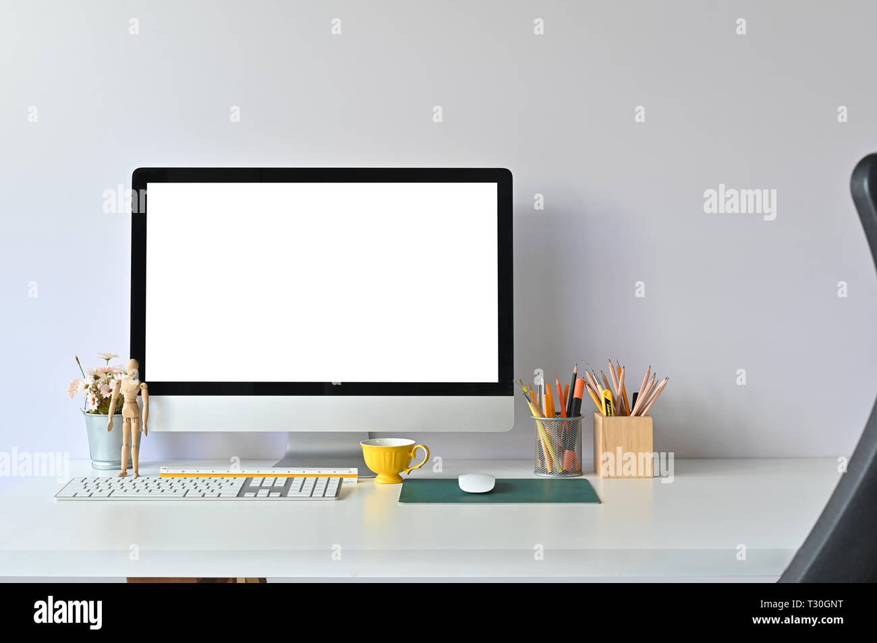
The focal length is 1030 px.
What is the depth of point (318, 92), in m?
1.891
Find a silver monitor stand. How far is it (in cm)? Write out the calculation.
Location: (325, 450)
Edges: (286, 447), (361, 453)
Size in pixels = √((361 - 286)² + (453 - 447)²) = 75 px
Real size ≈ 13.0 cm
Distance = focal length · real size / size in pixels = 1030 · 13.0 / 75 = 178.5 cm
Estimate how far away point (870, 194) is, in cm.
89.6
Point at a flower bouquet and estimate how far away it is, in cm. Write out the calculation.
Location: (100, 411)
Edges: (98, 354), (106, 469)
Size in pixels = √((106 - 98)² + (469 - 354)²) = 115 px
Real size ≈ 19.6 cm
Distance = focal length · real size / size in pixels = 1030 · 19.6 / 115 = 175.5 cm
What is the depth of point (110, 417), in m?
1.715
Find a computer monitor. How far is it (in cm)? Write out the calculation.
Location: (323, 304)
Edges: (131, 294), (509, 312)
Size in pixels = √((509 - 131)² + (312 - 294)²) = 378 px
Real size ≈ 63.2 cm
Distance = focal length · real size / size in pixels = 1030 · 63.2 / 378 = 172.2 cm
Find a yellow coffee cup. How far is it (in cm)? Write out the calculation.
Location: (391, 457)
Edges: (365, 458), (429, 456)
Size in pixels = √((429 - 365)² + (458 - 456)²) = 64 px
Real size ≈ 10.2 cm
Distance = focal length · real size / size in pixels = 1030 · 10.2 / 64 = 164.2 cm
